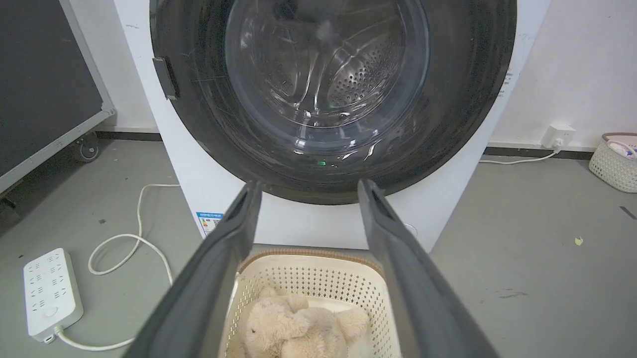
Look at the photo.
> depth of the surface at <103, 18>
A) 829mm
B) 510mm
A) 829mm
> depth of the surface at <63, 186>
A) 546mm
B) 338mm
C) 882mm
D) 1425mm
C) 882mm
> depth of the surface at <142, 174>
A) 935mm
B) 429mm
A) 935mm
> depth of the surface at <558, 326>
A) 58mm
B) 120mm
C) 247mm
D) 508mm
D) 508mm
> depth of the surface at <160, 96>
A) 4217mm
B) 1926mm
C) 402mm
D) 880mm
C) 402mm
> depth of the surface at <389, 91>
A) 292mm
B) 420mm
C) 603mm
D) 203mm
B) 420mm
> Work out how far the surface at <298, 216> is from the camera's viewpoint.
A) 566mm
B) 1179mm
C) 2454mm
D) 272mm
A) 566mm
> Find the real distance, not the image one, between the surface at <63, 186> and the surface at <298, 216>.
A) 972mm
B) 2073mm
A) 972mm
